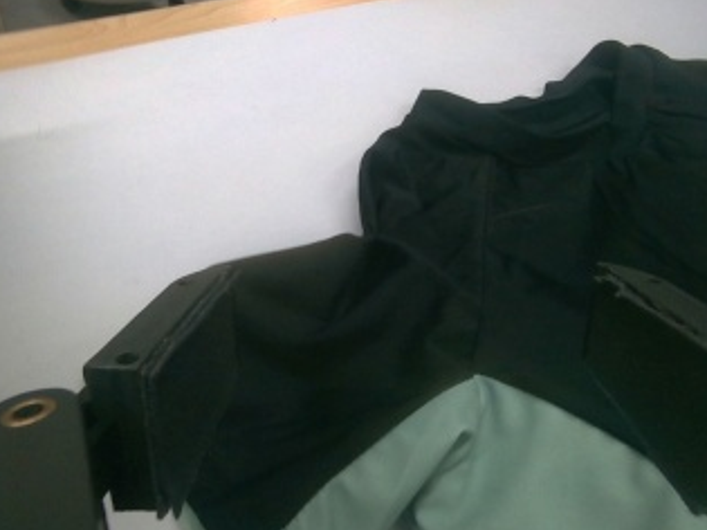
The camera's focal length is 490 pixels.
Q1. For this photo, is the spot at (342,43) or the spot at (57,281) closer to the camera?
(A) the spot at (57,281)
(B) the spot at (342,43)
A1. (A) the spot at (57,281)

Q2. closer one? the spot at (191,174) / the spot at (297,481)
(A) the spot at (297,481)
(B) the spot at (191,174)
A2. (A) the spot at (297,481)

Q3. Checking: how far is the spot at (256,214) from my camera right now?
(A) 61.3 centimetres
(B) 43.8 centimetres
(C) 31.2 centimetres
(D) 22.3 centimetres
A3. (D) 22.3 centimetres

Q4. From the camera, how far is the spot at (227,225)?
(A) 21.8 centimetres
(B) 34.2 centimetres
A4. (A) 21.8 centimetres

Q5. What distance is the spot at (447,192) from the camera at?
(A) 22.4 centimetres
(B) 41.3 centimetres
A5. (A) 22.4 centimetres

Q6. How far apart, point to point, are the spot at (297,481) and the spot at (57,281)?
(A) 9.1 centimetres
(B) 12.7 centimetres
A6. (B) 12.7 centimetres

